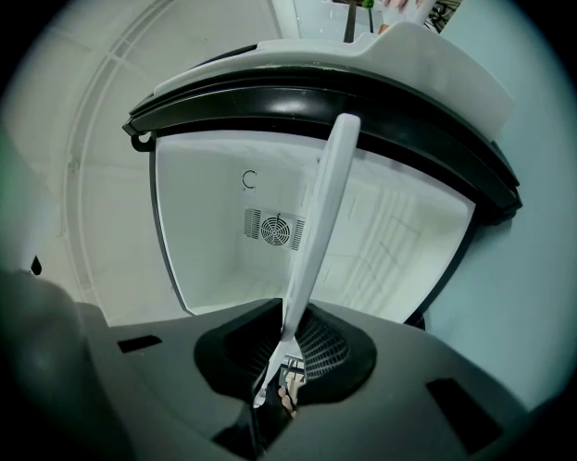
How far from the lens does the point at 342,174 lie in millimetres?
64

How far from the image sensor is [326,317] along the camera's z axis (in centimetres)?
7.4

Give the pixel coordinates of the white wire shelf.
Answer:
(320, 205)

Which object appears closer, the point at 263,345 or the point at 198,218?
the point at 263,345

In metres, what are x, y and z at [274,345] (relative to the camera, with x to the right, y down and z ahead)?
(-0.011, 0.093, 0.094)

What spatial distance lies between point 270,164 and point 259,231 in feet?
0.587

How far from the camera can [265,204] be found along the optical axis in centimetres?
34.8

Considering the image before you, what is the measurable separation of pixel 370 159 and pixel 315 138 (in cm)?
5.0

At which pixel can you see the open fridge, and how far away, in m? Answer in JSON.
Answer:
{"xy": [202, 242], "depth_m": 0.287}

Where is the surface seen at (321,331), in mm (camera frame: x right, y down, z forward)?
(20, 61, 72)

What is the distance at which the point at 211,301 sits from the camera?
1.036 feet

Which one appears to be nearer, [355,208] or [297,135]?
[297,135]

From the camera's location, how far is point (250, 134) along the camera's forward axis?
115 mm

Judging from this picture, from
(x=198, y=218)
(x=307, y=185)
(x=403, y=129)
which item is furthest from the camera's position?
(x=307, y=185)

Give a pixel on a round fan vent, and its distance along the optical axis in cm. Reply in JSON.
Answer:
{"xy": [276, 230], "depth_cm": 36.6}

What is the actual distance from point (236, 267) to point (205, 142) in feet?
1.269

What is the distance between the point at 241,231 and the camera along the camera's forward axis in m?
0.398

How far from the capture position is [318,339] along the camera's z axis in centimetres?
7.5

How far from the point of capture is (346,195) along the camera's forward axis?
0.298 metres

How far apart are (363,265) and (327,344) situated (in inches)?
12.29
